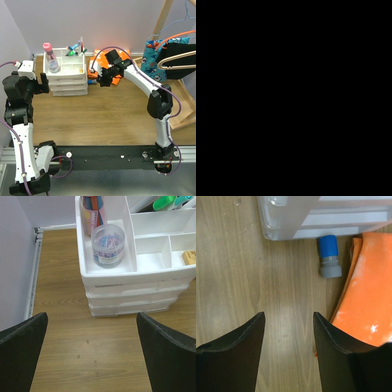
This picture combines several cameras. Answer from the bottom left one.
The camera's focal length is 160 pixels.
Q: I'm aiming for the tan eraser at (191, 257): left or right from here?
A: right
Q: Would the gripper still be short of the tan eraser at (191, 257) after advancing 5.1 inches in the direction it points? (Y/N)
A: Y
